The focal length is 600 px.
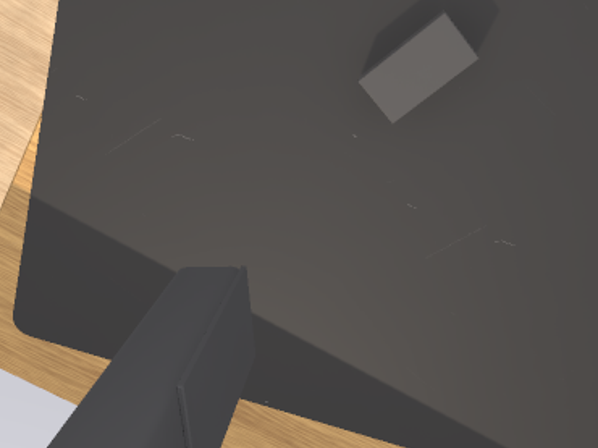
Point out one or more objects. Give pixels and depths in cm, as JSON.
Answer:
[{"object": "block", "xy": [417, 67], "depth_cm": 33.8}]

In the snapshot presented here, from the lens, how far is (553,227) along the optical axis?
381 mm

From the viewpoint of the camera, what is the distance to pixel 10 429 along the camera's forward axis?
650 millimetres

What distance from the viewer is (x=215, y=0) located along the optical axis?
36.2 centimetres

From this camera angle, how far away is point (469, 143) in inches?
14.50

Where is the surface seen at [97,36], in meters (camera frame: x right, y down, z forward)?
(-0.122, -0.116, 0.386)

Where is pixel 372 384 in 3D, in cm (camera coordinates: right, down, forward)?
(5.6, 11.8, 46.0)

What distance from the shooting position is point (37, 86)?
4.159ft

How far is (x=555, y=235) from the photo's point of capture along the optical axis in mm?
383

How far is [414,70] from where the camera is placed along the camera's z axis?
13.36 inches

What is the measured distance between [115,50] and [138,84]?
24 millimetres

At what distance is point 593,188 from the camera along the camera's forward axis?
1.197 ft
